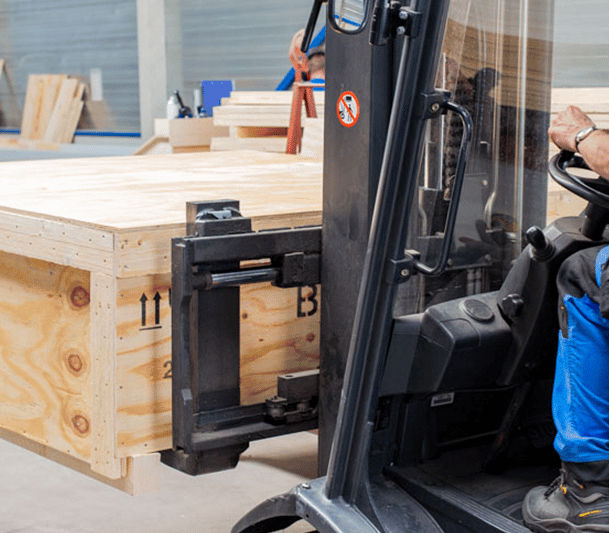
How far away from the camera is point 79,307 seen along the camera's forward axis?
3.02 m

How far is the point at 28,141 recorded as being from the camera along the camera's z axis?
13.7 metres

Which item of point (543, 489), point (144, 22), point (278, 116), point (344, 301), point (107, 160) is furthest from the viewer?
point (144, 22)

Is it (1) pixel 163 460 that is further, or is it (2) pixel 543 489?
(1) pixel 163 460

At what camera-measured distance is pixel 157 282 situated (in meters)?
2.94

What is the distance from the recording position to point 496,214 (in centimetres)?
271

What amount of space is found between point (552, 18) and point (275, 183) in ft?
5.12

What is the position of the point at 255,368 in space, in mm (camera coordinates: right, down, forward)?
(-133, 279, 3147)

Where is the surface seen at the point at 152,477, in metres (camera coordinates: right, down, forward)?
(-0.40, 0.55, 3.03)

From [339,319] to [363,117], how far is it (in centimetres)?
56

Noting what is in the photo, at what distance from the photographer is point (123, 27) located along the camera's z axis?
41.6 feet

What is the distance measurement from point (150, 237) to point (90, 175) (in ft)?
4.47

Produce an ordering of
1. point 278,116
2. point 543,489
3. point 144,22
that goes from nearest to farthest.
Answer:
point 543,489 → point 278,116 → point 144,22

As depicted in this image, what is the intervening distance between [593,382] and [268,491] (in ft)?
10.6

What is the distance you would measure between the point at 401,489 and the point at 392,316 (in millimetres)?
466

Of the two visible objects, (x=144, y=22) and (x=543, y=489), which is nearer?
(x=543, y=489)

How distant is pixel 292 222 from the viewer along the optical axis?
3.17 metres

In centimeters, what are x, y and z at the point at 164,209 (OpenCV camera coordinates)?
(-39, -16, 320)

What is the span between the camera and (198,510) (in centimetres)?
513

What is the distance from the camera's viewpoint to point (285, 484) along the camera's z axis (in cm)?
543

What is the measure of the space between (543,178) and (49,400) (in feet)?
4.86

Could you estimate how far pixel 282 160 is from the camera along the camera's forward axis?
16.3 ft

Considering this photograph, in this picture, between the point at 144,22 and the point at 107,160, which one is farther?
the point at 144,22
